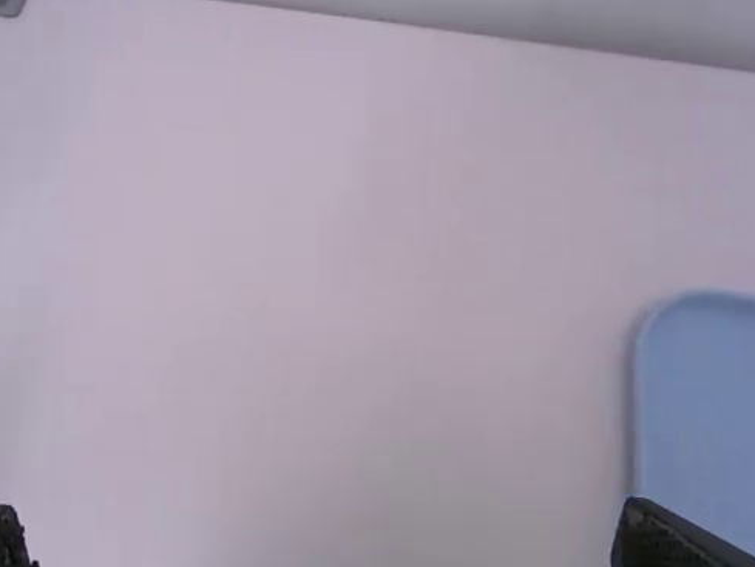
Q: Along the direction of approach, how far does the blue tray at (732,417) lie ahead of the tips?
A: About 134 mm
Q: Should the hand be moved left or right to match up with the blue tray at (732,417)?
A: Right
